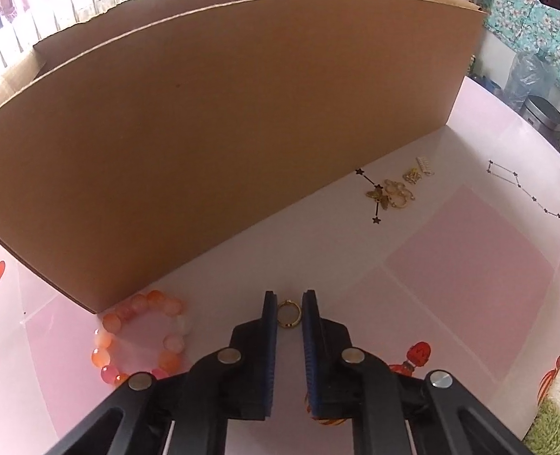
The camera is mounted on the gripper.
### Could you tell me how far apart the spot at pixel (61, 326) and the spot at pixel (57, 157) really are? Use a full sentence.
The estimated distance from the spot at pixel (57, 157) to the spot at pixel (61, 326) is 115 mm.

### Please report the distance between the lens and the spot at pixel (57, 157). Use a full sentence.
The spot at pixel (57, 157) sits 62 mm from the camera.

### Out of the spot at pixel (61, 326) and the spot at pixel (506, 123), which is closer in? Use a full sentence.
Comparing how far the spot at pixel (61, 326) and the spot at pixel (506, 123) are from the camera, the nearer is the spot at pixel (61, 326).

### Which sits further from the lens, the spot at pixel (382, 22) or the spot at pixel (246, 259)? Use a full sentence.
Given the spot at pixel (246, 259) and the spot at pixel (382, 22), the farther one from the lens is the spot at pixel (246, 259).

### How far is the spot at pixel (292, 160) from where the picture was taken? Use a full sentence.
Looking through the camera, the spot at pixel (292, 160) is about 131 mm away.

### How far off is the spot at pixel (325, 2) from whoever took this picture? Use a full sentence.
The spot at pixel (325, 2) is at a depth of 72 mm.

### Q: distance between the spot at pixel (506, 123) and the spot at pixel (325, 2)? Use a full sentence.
distance from the spot at pixel (506, 123) to the spot at pixel (325, 2) is roughly 280 mm

